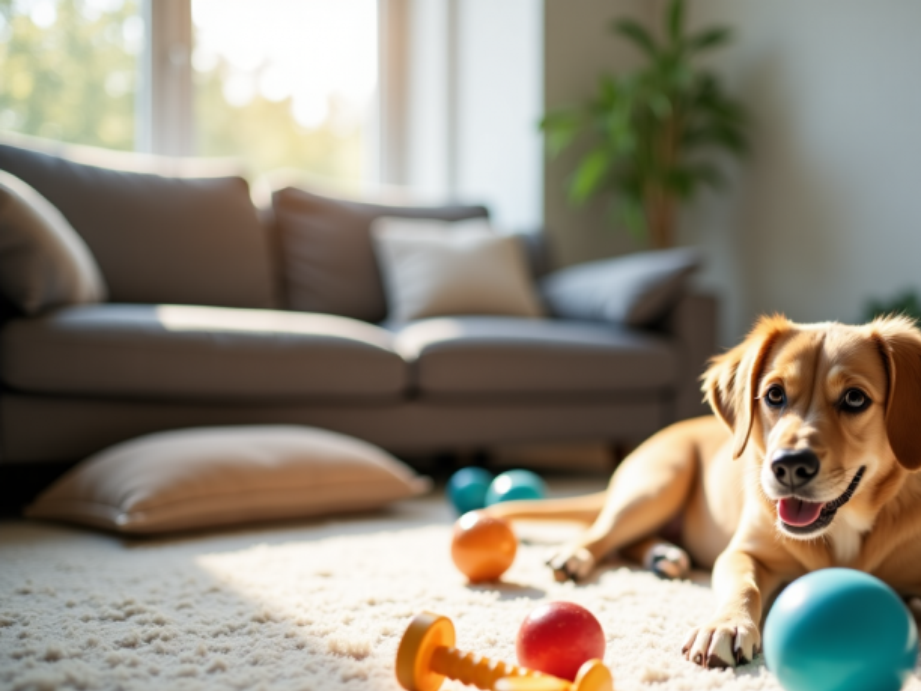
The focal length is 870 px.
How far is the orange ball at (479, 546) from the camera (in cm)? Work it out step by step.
Edge pixels: (482, 510), (482, 582)
Actual size ≈ 15.5 cm
Apparent size = 582 - 510 = 72 px
Distance = focal length × actual size / apparent size = 870 × 15.5 / 72 = 187.3 cm
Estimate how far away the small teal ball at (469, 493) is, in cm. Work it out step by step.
Edge pixels: (462, 467), (462, 514)
Actual size ≈ 14.8 cm
Apparent size = 514 - 467 = 47 px
Distance = focal length × actual size / apparent size = 870 × 14.8 / 47 = 274.0 cm
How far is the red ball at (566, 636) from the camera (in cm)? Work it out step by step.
Edge pixels: (515, 640), (605, 640)
Actual size ≈ 13.0 cm
Apparent size = 605 - 515 = 90 px
Distance = focal length × actual size / apparent size = 870 × 13.0 / 90 = 125.7 cm
